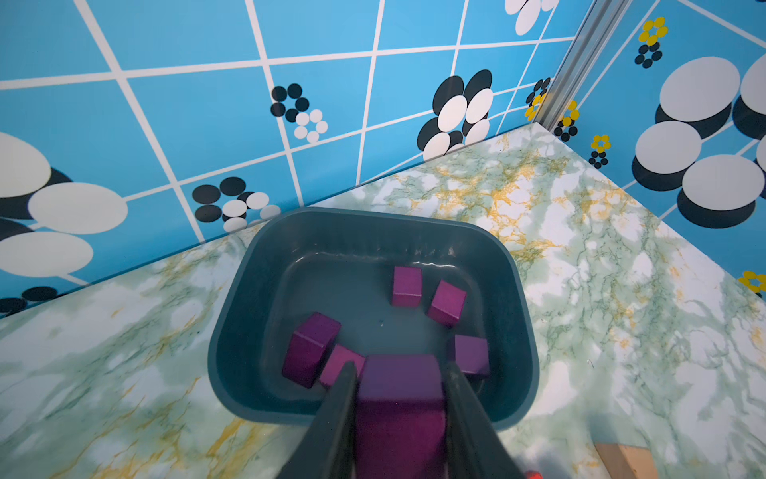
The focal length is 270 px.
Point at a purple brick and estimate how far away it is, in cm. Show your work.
Location: (315, 335)
Opposite edges: (291, 339), (324, 355)
Size in the image = √((324 - 291)² + (355 - 339)²) = 37 px
Real size ≈ 3.1 cm
Depth = focal length · real size / size in the image = 270 · 3.1 / 37 = 22.6 cm
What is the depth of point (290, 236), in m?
0.269
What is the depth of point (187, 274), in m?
0.277
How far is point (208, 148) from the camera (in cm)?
25.2
